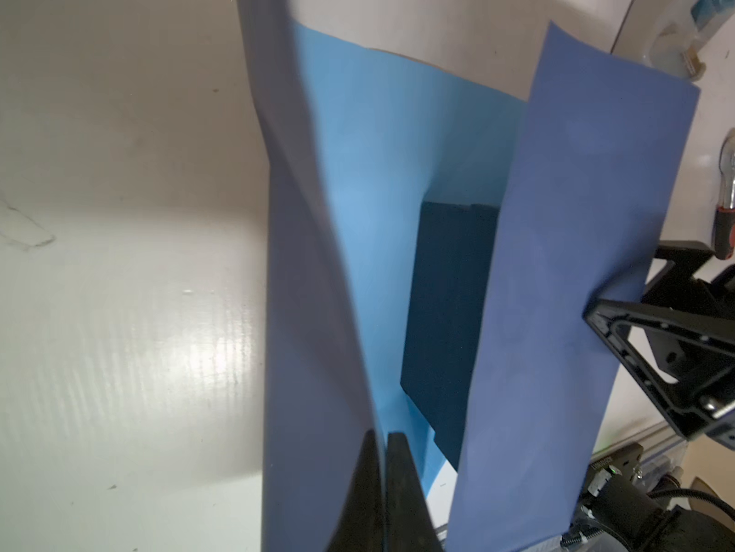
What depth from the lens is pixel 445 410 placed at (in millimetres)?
170

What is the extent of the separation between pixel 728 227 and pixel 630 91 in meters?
0.38

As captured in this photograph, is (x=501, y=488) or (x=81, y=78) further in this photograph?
(x=501, y=488)

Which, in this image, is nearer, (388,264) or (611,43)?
(388,264)

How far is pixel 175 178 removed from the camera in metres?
0.15

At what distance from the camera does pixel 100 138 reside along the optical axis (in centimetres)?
13.3

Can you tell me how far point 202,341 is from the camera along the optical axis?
0.553 ft

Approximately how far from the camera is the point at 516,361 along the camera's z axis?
15.4 cm

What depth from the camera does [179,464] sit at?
7.15 inches

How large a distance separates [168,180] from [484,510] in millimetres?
232

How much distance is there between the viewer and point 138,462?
173mm

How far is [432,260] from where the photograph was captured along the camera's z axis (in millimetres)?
183

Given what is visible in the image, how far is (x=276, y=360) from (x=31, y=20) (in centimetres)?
16.1

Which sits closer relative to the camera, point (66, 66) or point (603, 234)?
point (66, 66)

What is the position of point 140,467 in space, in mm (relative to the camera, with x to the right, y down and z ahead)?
(-121, 96, 174)

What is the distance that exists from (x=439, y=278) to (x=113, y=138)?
0.531 feet

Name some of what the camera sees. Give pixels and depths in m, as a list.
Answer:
- black gift box (448, 306): 0.167 m

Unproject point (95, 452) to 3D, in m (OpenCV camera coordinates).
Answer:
(-0.136, 0.083, 0.164)
